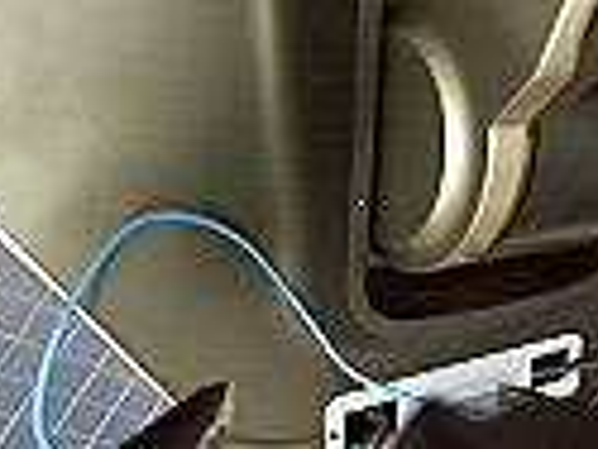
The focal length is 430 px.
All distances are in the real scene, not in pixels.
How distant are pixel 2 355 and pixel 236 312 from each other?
0.457m

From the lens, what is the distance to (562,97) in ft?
0.524

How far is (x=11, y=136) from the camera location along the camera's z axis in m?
0.190

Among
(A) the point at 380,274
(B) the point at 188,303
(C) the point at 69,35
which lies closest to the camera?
(C) the point at 69,35

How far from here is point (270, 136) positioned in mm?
230

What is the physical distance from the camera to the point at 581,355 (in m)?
0.351

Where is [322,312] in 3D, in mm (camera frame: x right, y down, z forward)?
(14, 53, 255)

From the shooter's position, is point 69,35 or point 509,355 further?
point 509,355

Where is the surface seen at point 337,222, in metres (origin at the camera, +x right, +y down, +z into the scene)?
(0.020, -0.001, 0.230)

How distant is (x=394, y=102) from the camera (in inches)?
7.89

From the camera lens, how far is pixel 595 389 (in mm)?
363

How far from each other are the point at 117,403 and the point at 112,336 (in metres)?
0.460

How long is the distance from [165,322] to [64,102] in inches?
4.69

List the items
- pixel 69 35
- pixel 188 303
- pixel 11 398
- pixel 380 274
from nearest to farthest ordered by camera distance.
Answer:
pixel 69 35 < pixel 188 303 < pixel 380 274 < pixel 11 398

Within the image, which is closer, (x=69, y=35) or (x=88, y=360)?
(x=69, y=35)

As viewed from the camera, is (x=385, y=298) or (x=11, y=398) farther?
(x=11, y=398)

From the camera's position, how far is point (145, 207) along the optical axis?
0.705 feet

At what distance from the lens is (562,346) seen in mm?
340

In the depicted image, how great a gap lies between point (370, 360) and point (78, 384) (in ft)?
1.546

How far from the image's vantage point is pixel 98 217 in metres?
0.207

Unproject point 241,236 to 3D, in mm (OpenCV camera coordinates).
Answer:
(-31, 7, 232)

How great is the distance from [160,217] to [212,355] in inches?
3.37

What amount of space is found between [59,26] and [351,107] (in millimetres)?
137
